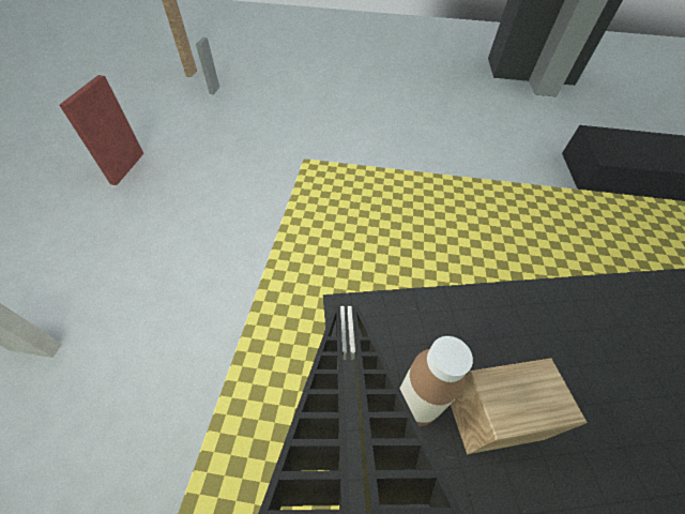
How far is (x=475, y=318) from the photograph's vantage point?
40.7 centimetres

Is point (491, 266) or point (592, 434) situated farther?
point (491, 266)

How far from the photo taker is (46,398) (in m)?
1.220

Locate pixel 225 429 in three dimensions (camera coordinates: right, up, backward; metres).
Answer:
(-0.113, -0.167, -0.327)

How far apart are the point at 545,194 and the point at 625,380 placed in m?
0.304

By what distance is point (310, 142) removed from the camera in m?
2.247

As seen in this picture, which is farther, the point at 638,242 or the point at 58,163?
the point at 58,163

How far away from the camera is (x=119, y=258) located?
1.615m

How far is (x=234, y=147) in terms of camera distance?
7.195ft

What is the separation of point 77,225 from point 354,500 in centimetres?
202.4

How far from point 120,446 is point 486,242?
1323 millimetres

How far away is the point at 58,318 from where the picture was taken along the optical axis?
4.642ft

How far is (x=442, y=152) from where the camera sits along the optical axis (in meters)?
2.223

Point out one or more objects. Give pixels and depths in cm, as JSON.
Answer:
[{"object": "bottle", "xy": [436, 378], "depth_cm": 25.4}, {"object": "block", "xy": [514, 406], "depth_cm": 27.6}]

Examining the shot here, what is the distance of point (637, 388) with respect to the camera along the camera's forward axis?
1.185 feet

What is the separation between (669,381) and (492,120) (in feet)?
8.277

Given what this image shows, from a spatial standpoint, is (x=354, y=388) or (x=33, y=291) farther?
(x=33, y=291)

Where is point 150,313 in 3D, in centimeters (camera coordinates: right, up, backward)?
(-81.7, -23.9, -144.2)
